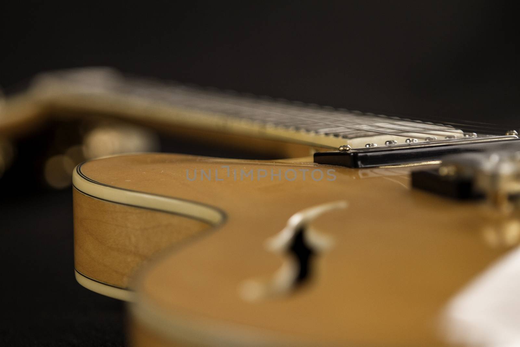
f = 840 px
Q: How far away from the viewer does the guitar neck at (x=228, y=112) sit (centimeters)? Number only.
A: 50.7
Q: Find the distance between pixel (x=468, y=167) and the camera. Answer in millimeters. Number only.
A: 320
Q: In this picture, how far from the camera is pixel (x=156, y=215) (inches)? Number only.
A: 13.5
